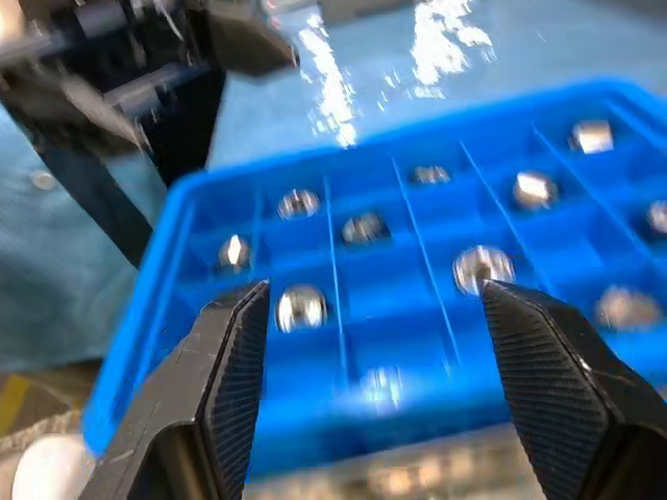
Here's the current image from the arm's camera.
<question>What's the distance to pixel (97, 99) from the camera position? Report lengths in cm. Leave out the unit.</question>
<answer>16.5</answer>
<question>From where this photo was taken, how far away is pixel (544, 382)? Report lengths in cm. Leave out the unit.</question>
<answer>7.5</answer>
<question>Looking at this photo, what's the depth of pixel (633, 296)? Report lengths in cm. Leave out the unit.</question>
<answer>20.2</answer>
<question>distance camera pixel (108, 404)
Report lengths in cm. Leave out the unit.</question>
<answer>19.5</answer>
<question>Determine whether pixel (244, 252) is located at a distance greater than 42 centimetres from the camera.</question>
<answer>no</answer>
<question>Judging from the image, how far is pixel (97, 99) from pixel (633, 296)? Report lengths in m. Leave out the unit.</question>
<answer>0.263</answer>
